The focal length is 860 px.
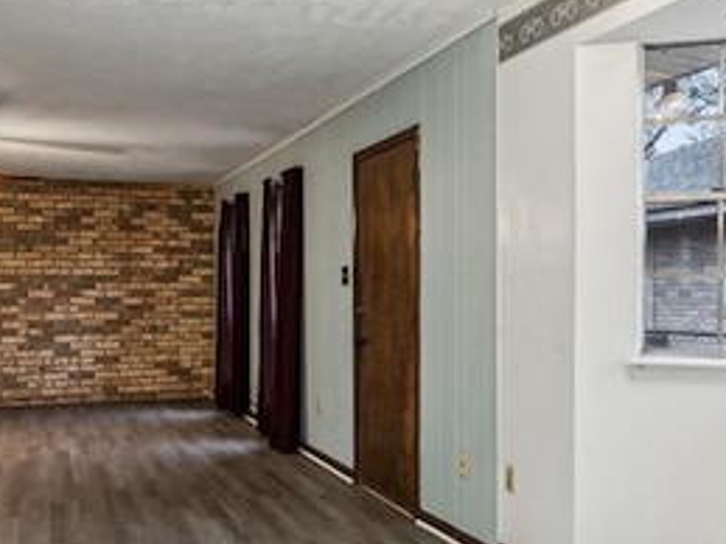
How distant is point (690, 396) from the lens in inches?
125

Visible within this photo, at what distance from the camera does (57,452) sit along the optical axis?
20.7 ft

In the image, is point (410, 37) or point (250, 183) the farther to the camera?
point (250, 183)

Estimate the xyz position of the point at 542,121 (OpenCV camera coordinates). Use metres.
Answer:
(0.74, -0.62, 3.51)

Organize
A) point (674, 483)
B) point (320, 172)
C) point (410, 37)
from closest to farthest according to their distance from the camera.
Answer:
1. point (674, 483)
2. point (410, 37)
3. point (320, 172)

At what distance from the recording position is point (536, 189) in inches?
139

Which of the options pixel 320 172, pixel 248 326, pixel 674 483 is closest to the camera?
pixel 674 483

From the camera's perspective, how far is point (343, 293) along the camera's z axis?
5748 millimetres

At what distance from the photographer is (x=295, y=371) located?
6552 mm

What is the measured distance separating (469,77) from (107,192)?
5.97 metres

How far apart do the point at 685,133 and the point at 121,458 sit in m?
4.48

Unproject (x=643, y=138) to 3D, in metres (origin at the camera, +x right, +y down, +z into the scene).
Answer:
(1.11, -0.53, 3.34)

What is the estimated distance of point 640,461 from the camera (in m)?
3.23

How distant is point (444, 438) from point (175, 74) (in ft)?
8.29

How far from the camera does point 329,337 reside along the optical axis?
6023 millimetres

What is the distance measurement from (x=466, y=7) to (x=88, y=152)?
15.2 feet

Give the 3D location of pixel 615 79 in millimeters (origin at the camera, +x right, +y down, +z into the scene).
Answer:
(983, -747, 3303)

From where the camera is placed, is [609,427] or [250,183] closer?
[609,427]

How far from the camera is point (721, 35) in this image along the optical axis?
3171 millimetres

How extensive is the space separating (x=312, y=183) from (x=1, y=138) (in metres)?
2.56

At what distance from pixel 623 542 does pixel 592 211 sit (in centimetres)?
126

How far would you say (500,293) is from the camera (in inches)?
150

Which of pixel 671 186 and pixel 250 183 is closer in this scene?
pixel 671 186
